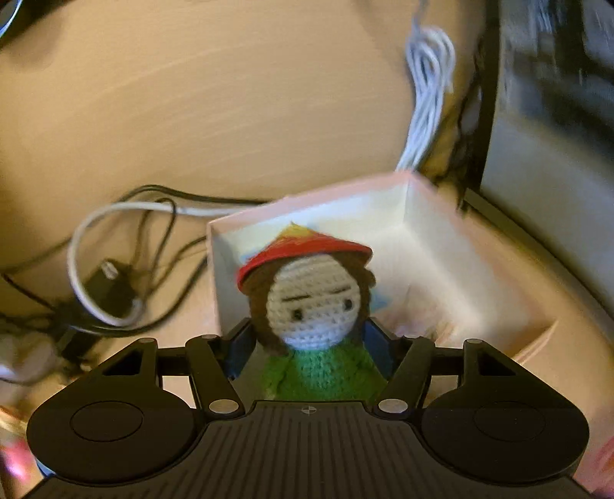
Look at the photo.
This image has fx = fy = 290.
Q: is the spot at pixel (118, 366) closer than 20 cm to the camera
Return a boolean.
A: true
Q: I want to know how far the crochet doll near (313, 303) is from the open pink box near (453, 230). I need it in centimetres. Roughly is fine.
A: 14 cm
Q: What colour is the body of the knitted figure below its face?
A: It is green.
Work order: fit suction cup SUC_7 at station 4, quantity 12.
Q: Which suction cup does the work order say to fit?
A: The work order says to fit suction cup SUC_7.
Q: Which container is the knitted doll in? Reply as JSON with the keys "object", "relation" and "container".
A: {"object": "knitted doll", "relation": "in", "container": "open box"}
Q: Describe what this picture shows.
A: A black gripper is in front of a crocheted doll with a red hat and green body in an open box, with black and white cables lying behind it.
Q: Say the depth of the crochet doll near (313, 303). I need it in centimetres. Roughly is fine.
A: 11 cm
